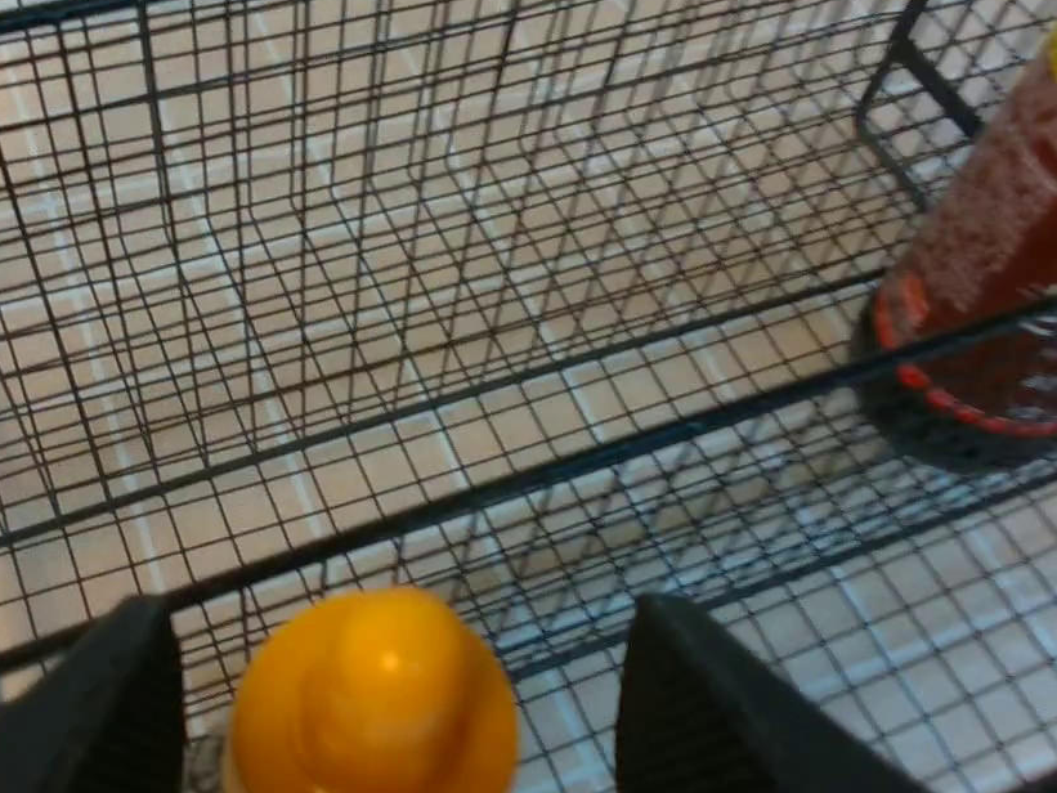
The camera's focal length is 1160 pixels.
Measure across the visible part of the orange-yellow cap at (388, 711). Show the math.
True size ≈ 2.9 cm
Edge pixels: (232, 711), (515, 711)
Apparent size = 515 - 232 = 283 px
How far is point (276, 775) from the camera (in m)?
0.114
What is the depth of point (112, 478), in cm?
34.7
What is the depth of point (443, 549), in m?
0.342
